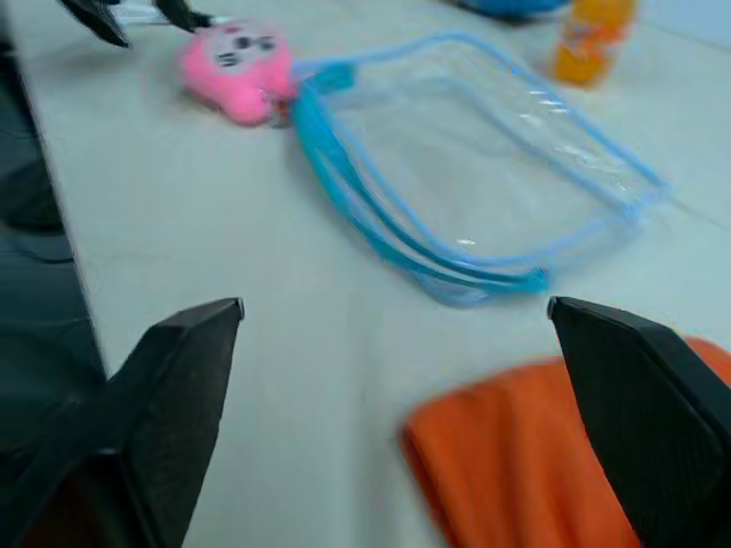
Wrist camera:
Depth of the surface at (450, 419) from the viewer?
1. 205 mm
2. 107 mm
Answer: 1.
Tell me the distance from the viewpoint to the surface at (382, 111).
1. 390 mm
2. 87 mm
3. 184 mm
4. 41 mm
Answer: 1.
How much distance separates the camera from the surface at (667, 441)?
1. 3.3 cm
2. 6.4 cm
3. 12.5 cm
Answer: 2.
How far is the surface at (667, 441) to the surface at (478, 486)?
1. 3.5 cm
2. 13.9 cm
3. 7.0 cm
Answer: 2.
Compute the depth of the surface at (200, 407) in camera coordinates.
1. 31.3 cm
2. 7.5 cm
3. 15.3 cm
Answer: 2.
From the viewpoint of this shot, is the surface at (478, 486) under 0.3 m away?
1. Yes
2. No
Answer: 1.
